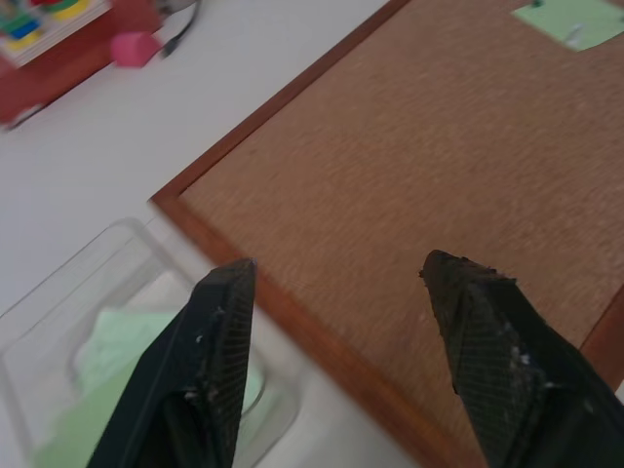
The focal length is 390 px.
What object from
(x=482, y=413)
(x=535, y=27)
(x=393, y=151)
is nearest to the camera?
(x=482, y=413)

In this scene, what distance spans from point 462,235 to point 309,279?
0.093m

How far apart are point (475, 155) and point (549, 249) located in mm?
80

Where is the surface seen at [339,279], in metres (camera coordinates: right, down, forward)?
(0.016, 0.024, 0.228)

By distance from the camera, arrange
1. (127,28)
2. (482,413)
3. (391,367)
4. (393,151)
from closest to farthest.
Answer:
(482,413), (391,367), (393,151), (127,28)

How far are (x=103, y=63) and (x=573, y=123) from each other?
503 mm

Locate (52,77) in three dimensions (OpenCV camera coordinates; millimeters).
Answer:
(-311, -192, 447)

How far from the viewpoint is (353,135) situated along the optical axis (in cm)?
29.3

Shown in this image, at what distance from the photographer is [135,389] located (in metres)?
0.061

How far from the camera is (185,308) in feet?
0.239

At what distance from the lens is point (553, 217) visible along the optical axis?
21.2cm

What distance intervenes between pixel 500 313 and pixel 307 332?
0.161m

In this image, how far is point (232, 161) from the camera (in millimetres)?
313

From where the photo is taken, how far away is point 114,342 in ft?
0.841

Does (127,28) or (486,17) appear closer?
(486,17)

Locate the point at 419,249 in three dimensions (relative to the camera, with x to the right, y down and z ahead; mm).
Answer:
(62, 6, 224)

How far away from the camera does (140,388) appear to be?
0.199 feet

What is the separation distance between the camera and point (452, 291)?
8.7 cm

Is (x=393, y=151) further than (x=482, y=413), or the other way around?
(x=393, y=151)

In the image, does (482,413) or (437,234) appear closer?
(482,413)

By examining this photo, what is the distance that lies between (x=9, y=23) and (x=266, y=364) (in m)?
0.505

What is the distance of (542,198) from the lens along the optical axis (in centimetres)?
22.1

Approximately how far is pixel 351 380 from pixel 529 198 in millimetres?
147
